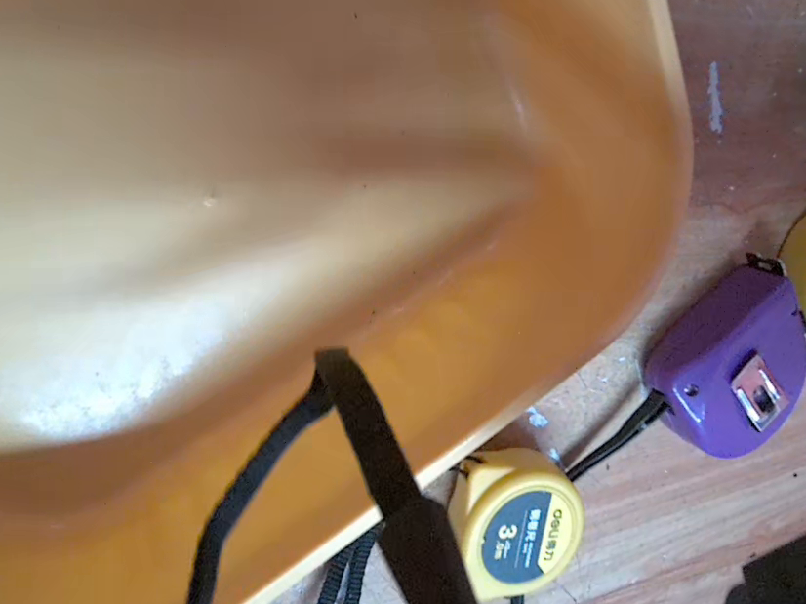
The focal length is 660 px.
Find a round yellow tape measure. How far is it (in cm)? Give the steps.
Position in the image: (514, 503)
Edges: (498, 449), (539, 588)
Apparent size = √((539 − 498)² + (588 − 449)²) = 145 px
True size ≈ 5.9 cm
Depth = focal length × true size / apparent size = 660 × 5.9 / 145 = 26.9 cm
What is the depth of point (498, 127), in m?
0.235
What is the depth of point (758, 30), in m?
0.269
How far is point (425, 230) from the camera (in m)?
0.235
